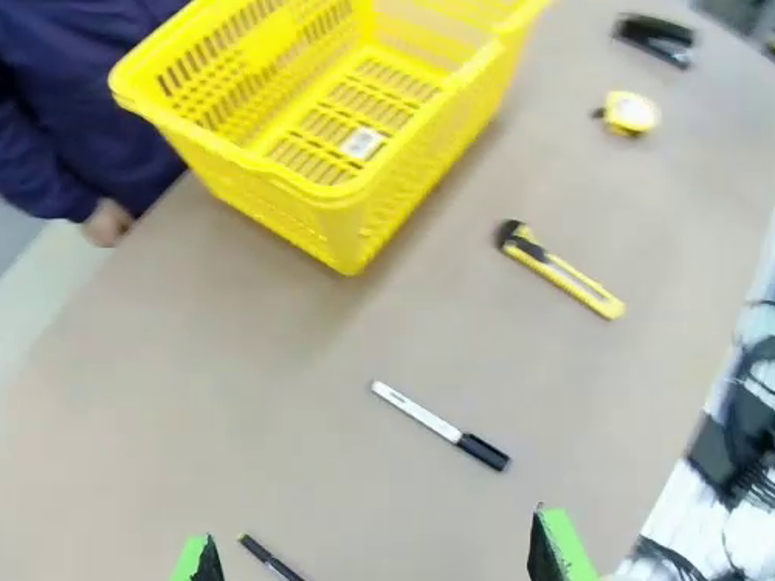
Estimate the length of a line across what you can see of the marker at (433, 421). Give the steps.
Physical span ~ 13.7 cm
Edge pixels: (372, 384), (507, 466)
Span in pixels = sqrt((507 - 372)**2 + (466 - 384)**2) = 158 px
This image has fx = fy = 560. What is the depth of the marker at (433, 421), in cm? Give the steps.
Depth = focal length * physical span / span in pixels = 560 * 13.7 / 158 = 48.6 cm
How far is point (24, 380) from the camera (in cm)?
53.1
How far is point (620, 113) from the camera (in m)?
0.545
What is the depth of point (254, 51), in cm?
49.7
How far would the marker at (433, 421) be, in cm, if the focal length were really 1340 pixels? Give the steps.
Depth = focal length * physical span / span in pixels = 1340 * 13.7 / 158 = 116.2 cm
